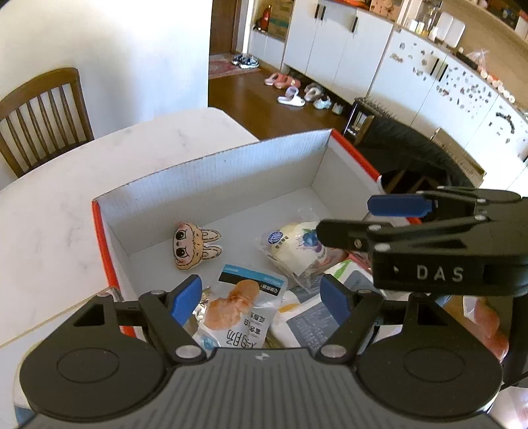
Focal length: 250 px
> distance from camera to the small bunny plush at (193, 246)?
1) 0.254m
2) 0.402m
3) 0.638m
1)
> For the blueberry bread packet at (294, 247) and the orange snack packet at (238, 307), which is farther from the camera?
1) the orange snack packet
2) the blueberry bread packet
2)
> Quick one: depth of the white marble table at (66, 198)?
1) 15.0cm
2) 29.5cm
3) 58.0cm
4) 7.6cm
2)
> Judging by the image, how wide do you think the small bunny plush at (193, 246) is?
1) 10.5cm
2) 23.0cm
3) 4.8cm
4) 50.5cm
3)
